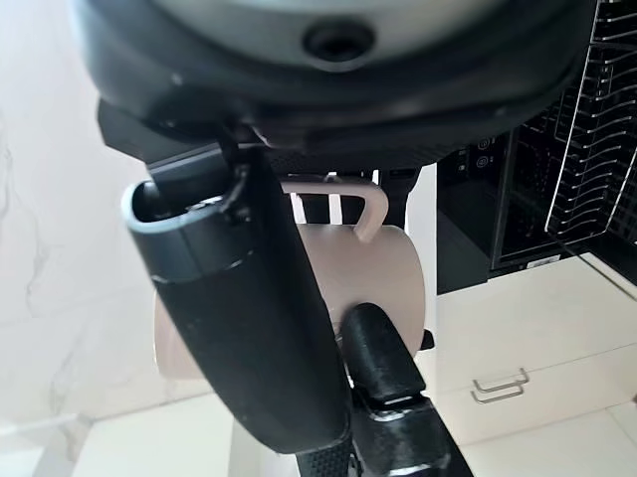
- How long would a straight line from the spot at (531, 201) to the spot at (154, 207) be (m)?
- Close to 0.538 m.
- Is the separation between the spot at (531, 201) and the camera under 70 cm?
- yes
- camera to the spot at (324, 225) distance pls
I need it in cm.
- Roughly 15.7 cm.
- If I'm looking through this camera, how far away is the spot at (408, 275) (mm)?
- 147 mm.
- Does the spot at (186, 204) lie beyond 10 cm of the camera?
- no
